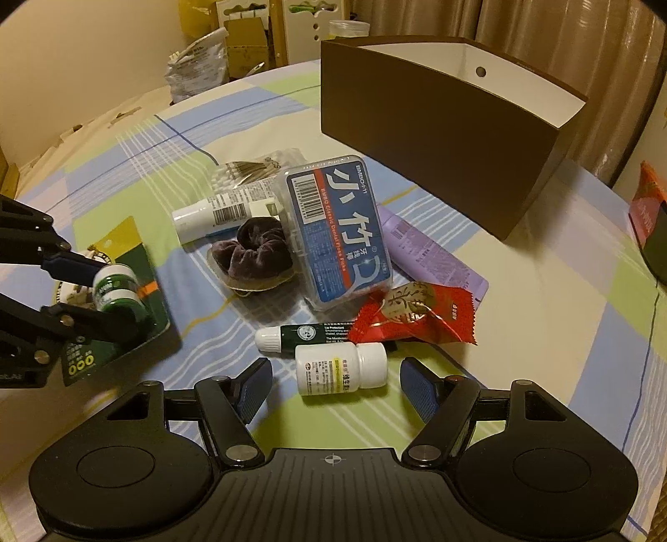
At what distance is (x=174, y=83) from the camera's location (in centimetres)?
85.9

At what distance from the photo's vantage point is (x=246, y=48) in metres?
0.895

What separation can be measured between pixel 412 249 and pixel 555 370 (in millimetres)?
137

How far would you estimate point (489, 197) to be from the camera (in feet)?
0.741

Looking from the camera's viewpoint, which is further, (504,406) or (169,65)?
(169,65)

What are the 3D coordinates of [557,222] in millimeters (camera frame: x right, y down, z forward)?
(241, -70, 266)

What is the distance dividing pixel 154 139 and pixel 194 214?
0.768 feet

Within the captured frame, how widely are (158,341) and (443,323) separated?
0.171 meters

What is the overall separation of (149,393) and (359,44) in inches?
14.56

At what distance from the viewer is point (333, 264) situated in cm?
17.4

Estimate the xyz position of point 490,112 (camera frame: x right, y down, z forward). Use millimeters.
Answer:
(114, -127, 178)

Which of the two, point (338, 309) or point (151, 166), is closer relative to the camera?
point (338, 309)

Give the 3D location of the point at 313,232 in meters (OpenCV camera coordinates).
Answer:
(-0.011, -0.030, 0.167)

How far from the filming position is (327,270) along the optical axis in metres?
0.174

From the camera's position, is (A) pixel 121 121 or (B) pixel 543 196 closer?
(B) pixel 543 196

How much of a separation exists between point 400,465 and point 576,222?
35.7cm

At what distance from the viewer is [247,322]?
188 millimetres

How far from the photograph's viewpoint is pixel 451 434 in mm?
63

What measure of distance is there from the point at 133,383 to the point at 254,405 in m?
0.106

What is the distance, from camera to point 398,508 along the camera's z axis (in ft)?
0.139

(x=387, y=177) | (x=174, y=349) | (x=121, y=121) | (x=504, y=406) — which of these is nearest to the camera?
(x=504, y=406)

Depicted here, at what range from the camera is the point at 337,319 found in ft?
0.635

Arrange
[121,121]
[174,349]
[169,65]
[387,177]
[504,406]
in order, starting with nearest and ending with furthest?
[504,406]
[174,349]
[387,177]
[169,65]
[121,121]
